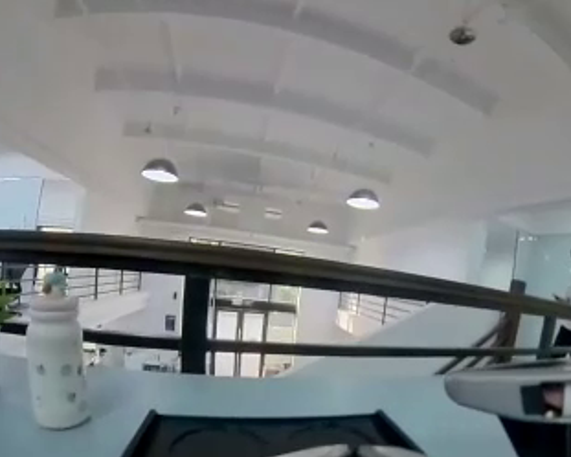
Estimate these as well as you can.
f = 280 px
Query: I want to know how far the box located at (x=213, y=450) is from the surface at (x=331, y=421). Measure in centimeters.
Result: The box located at (x=213, y=450) and the surface at (x=331, y=421) are 12.9 centimeters apart.
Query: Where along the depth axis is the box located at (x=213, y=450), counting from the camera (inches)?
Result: The box located at (x=213, y=450) is at a depth of 7.3 inches.
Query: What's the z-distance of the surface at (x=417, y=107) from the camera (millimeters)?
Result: From where the picture was taken, the surface at (x=417, y=107) is about 3793 millimeters away.
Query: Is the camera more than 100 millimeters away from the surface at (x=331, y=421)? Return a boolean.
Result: True
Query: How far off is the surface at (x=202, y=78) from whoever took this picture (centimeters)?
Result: Measured from the camera, the surface at (x=202, y=78) is 414.6 centimeters away.
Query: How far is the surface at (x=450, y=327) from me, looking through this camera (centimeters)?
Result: The camera sees the surface at (x=450, y=327) at a depth of 207.1 centimeters.
